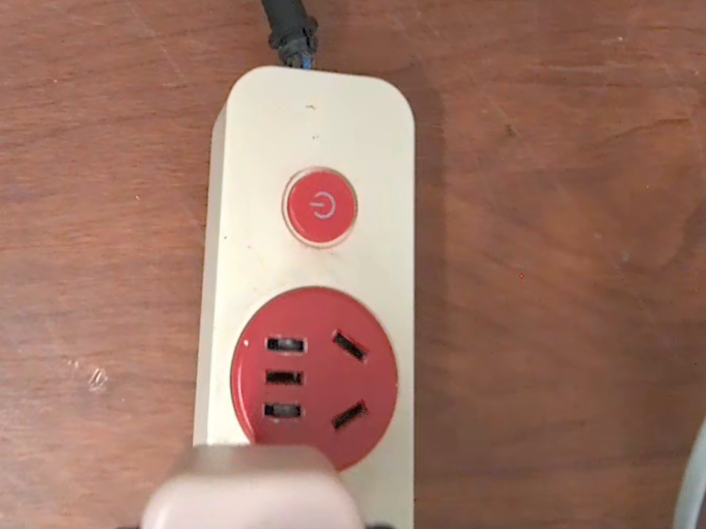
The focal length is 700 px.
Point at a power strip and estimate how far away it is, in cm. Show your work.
Location: (309, 244)
Endpoints: (202, 304), (413, 305)
Size in the image = sqrt((413 - 202)^2 + (305 - 304)^2) = 211 px
Physical size: about 4.7 cm
Depth = focal length * physical size / size in the image = 700 * 4.7 / 211 = 15.6 cm
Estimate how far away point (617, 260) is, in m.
0.188
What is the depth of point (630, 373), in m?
0.182
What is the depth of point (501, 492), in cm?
17.5
